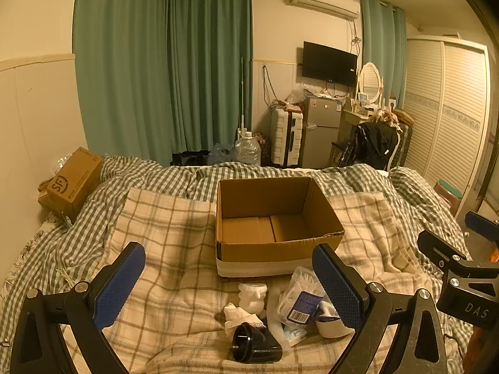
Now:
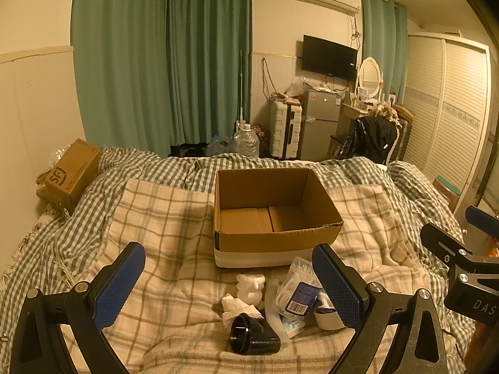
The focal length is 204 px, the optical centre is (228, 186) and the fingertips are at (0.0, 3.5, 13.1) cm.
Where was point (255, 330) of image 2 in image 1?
[257, 339]
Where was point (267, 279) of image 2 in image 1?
[269, 288]
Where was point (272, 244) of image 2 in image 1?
[274, 254]
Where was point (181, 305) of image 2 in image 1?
[183, 314]
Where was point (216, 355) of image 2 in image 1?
[218, 363]
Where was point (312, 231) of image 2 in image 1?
[313, 240]
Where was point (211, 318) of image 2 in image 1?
[213, 327]
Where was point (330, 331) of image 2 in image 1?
[332, 339]
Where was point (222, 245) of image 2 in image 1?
[224, 255]
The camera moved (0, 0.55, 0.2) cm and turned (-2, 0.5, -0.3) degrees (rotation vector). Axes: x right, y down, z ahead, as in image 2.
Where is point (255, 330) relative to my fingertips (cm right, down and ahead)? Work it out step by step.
Same point in image 1: (257, 339)
Lens distortion: too large to triangulate
Depth by eye: about 20.5 cm
Right of the camera: about 3.4 cm
Down from the camera: about 17.8 cm
Offset = (right, down, depth) - fingertips = (3.4, 17.8, 20.5) - (0.0, 3.5, 13.1) = (3.4, 14.3, 7.4) cm
Between the fingers? no
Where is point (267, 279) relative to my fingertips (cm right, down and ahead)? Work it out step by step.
Same point in image 1: (269, 288)
Lens distortion: too large to triangulate
Depth by eye: about 34.3 cm
Right of the camera: about 7.3 cm
Down from the camera: about 17.0 cm
Offset = (right, down, depth) - fingertips = (7.3, 17.0, 34.3) - (0.0, 3.5, 13.1) = (7.3, 13.5, 21.2) cm
Between the fingers? no
